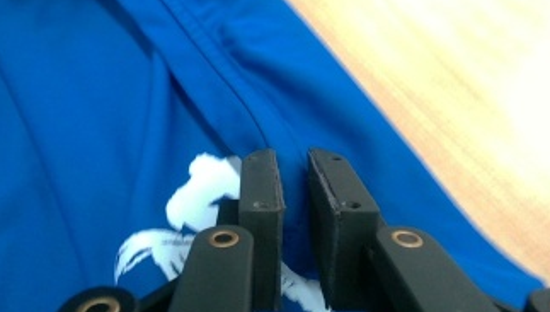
How far is pixel column 183, row 46 from me, looking through this camera? Reply in plain English.
It's 0.141 m away.

Where along the depth axis is pixel column 232, row 304, counting from the camera? Reply in plain English.
0.054 m from the camera.

From the camera's point of view, which is nearer: pixel column 152, row 77 or pixel column 77, row 203? Reply in plain English.
Closer: pixel column 77, row 203

How far does the camera sit from pixel column 55, row 53? Reply in plain English.
Depth: 0.138 m.

